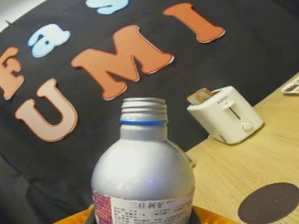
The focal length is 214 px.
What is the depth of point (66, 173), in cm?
104.1
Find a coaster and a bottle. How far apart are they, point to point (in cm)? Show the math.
Coaster: pixel (269, 203), depth ≈ 23.7 cm
Bottle: pixel (143, 193), depth ≈ 10.3 cm
Gap across the image ≈ 19.3 cm
Depth gap = 23.7 - 10.3 = 13.4 cm
Straight-line distance = √(gap across the image² + depth gap²) = √(19.3² + 13.4²) = 23.5 cm
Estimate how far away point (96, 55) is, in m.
0.847
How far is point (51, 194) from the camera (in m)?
1.048
